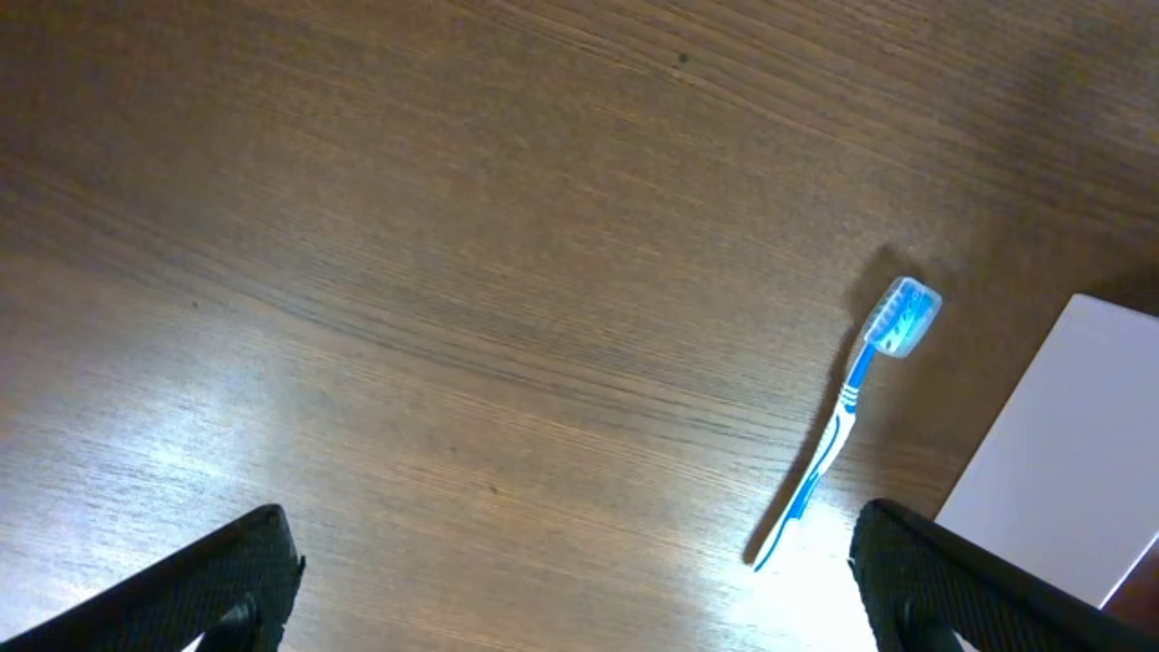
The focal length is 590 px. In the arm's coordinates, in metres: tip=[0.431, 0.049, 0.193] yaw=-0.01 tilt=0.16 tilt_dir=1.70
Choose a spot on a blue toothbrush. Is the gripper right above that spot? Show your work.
Blue toothbrush: pixel (902, 316)
Going straight down, the gripper lands at: (588, 274)
Error right in the picture ≈ 0.149 m
Error up in the picture ≈ -0.015 m
Picture right, in the arm's axes = (cos(yaw), sin(yaw)) = (cos(-0.01), sin(-0.01)) = (1.000, -0.010)
Picture up, in the arm's axes = (-sin(yaw), cos(yaw)) = (0.010, 1.000)
Move = error right × picture right + error up × picture up = 0.149 × (1.000, -0.010) + (-0.015) × (0.010, 1.000) = (0.149, -0.016) m
New position = tip + move = (0.431, 0.049) + (0.149, -0.016) = (0.580, 0.033) m
Distance to move = √(0.149² + (-0.016)²) = 0.150 m
Lined up (within 0.02 m)? 0.150 ≥ 0.02, so no
